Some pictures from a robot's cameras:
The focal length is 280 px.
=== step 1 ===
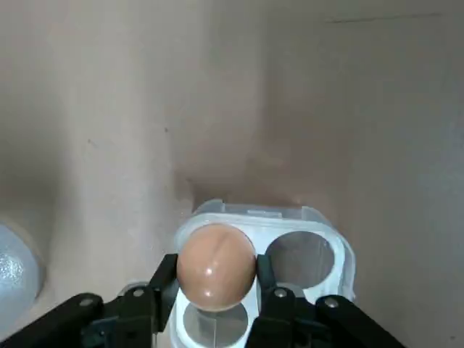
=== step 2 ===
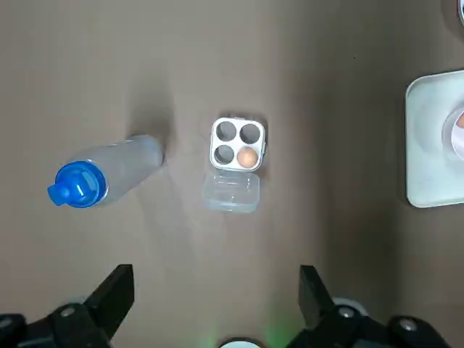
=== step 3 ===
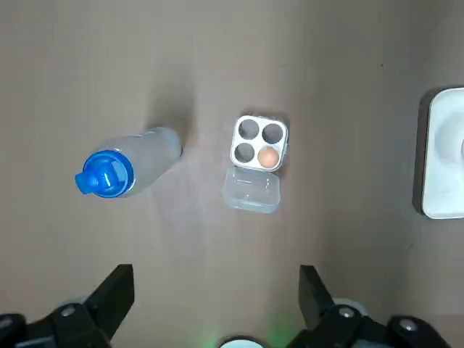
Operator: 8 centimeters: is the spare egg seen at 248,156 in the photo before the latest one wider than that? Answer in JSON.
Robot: {"estimate": false}
